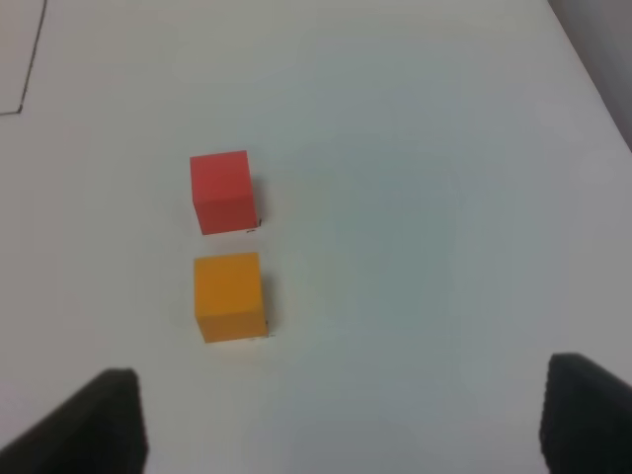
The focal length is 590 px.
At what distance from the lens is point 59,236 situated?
16.87 inches

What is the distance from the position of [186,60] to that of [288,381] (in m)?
0.32

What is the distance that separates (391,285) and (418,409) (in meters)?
0.08

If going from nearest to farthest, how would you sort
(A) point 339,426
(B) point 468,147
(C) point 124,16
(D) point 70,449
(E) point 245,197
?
(D) point 70,449
(A) point 339,426
(E) point 245,197
(B) point 468,147
(C) point 124,16

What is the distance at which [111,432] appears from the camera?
0.10m

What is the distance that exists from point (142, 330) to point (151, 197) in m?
0.11

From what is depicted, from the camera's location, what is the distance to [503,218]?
1.404ft

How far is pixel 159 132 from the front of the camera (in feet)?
1.59

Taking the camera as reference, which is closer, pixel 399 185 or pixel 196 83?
pixel 399 185

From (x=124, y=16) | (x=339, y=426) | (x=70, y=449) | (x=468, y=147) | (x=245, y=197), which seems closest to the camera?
(x=70, y=449)

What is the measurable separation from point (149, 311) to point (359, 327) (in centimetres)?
13.9

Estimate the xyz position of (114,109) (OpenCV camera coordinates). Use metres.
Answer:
(-0.167, -0.110, 0.501)

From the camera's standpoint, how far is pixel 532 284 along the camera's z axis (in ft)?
1.30

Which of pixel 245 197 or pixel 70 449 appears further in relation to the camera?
pixel 245 197

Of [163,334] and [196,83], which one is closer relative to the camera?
[163,334]

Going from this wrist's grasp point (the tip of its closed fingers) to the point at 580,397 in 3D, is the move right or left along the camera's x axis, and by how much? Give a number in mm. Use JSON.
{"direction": "right", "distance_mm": 41}

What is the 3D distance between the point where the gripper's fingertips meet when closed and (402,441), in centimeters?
24.2

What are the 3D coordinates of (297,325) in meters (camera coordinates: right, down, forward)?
(-0.010, 0.055, 0.385)

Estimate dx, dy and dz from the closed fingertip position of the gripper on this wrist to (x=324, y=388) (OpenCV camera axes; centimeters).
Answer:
(0.2, 5.9, 24.1)

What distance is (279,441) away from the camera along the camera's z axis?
343 millimetres

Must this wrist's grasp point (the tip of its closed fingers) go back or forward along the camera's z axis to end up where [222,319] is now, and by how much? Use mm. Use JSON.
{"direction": "forward", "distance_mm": 234}

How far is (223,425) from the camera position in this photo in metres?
0.35

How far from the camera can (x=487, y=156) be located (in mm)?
462

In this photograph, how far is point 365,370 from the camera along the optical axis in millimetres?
366

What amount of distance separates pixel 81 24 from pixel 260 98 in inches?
7.86

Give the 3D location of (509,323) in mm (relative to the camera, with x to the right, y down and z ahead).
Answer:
(124, 53, 381)

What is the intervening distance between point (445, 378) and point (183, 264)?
7.51 inches
